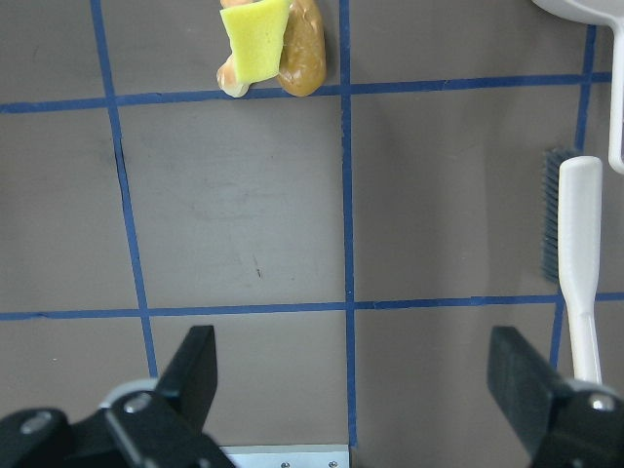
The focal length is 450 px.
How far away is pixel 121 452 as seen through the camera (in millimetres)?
90

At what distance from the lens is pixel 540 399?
0.354 ft

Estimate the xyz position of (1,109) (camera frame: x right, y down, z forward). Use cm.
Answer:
(-32.6, -12.8, 46.4)

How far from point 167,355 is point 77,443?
45.8 cm

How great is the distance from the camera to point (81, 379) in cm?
53.4

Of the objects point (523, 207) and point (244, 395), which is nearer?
point (523, 207)

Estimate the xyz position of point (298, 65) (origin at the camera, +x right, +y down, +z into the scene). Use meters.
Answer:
(-0.015, -0.147, 0.397)

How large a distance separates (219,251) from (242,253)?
25 millimetres

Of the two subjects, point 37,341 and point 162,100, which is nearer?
point 162,100

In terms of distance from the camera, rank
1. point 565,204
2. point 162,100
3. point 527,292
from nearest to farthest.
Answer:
point 565,204 → point 162,100 → point 527,292

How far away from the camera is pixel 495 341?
138 mm

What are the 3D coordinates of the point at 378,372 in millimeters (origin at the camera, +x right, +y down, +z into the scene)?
(71, 159, 512)

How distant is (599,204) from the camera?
1.370 feet

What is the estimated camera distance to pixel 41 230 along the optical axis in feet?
1.613

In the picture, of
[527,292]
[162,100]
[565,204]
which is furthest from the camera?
[527,292]

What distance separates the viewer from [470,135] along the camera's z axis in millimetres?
461

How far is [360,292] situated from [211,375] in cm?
37.4

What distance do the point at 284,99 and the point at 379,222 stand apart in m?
0.161

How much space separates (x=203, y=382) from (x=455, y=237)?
1.318ft

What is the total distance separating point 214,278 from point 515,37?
1.298ft

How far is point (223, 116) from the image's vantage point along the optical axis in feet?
1.518

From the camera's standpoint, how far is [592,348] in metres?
0.438
